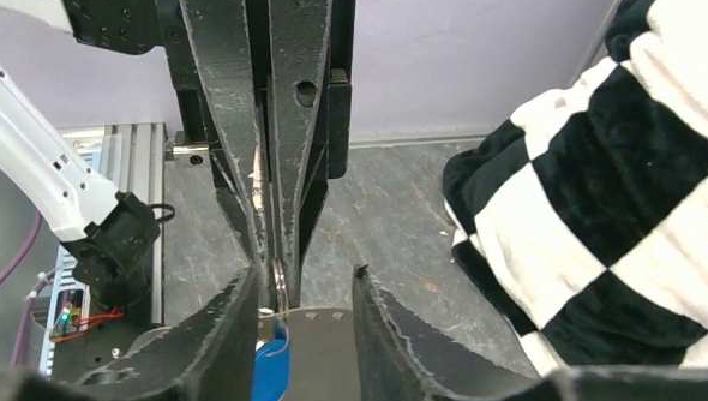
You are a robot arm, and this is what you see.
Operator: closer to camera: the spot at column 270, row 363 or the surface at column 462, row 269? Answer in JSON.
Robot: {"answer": "spot at column 270, row 363"}
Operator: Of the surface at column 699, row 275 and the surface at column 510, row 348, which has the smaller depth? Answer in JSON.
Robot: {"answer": "surface at column 699, row 275"}
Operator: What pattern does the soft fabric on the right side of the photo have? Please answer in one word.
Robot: Checkered
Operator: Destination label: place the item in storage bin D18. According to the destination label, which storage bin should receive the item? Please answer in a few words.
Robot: Bin D18
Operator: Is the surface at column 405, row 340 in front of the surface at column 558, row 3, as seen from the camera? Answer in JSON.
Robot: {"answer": true}
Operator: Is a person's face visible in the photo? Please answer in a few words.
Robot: No, there is no face.
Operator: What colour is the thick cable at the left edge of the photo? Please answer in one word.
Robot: Purple
